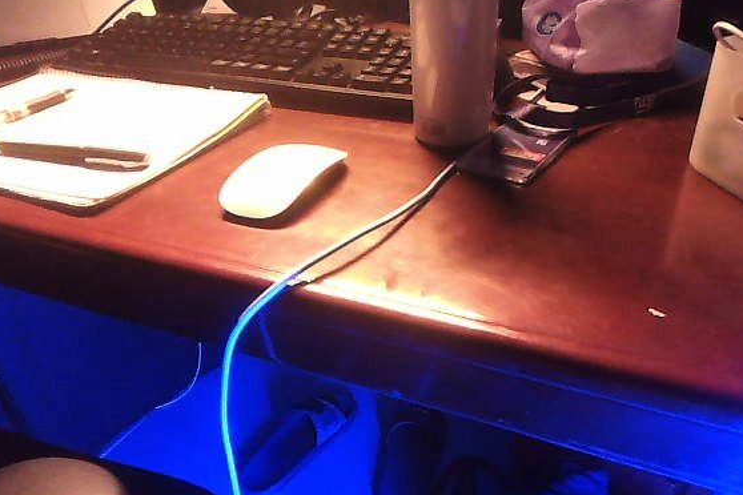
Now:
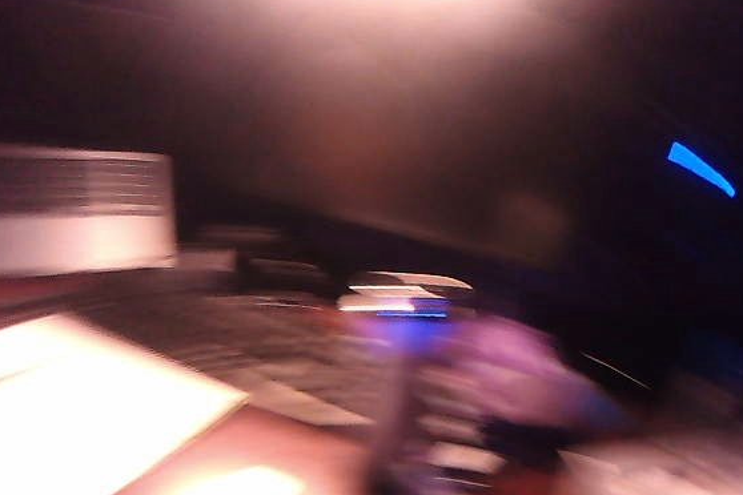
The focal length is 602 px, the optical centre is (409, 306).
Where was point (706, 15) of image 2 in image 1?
out of view
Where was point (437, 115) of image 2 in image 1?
out of view
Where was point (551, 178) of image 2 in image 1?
out of view
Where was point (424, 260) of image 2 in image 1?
out of view
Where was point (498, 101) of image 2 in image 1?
out of view
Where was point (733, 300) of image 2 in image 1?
out of view
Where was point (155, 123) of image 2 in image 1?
out of view
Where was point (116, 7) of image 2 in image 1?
out of view
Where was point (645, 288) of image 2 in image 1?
out of view
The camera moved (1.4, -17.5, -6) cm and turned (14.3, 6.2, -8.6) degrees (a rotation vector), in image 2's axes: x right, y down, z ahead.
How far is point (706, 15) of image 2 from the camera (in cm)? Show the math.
Same point in image 1: out of view, so can't triangulate
Estimated depth ≈ 79.0 cm
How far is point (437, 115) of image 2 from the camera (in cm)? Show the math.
Same point in image 1: out of view, so can't triangulate
Estimated depth ≈ 82.3 cm
